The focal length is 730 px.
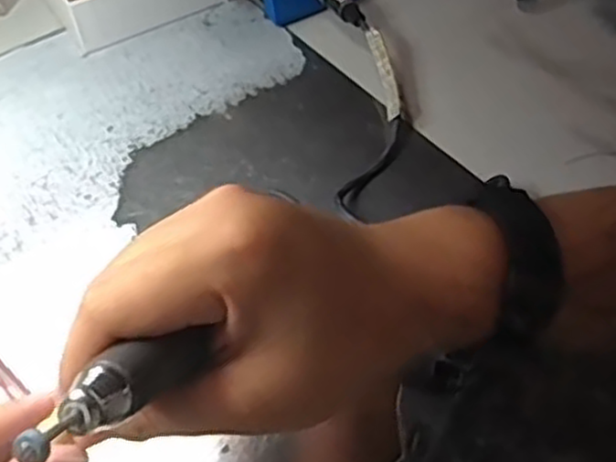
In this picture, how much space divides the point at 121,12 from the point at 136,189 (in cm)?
14.1

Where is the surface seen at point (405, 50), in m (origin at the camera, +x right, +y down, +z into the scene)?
(0.069, -0.127, 0.500)

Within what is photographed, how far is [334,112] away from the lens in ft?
1.521

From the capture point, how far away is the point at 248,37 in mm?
510

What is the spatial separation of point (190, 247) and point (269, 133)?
233mm

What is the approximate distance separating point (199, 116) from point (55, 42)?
13.0 centimetres

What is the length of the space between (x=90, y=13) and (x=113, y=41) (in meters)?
0.026

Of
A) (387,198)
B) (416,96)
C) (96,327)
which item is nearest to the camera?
(96,327)

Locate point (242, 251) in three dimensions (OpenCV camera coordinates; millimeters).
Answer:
(-19, 5, 228)

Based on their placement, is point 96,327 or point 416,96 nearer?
point 96,327

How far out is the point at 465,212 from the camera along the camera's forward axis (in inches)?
11.43

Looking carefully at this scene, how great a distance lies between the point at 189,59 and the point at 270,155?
0.351 feet

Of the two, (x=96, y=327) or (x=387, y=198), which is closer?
(x=96, y=327)

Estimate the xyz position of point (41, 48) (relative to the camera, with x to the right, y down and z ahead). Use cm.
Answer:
(-17.9, -12.6, 51.2)

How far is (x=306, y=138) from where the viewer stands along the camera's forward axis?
450mm

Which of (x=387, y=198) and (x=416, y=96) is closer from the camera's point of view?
(x=387, y=198)

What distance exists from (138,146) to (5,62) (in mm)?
125

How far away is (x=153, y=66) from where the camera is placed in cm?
49.5

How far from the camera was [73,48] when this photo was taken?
507 mm

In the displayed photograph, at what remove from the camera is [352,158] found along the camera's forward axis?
0.435 m

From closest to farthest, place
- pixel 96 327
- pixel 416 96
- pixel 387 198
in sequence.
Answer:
pixel 96 327, pixel 387 198, pixel 416 96

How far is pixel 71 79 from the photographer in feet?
1.607

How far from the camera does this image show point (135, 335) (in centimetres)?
23.1
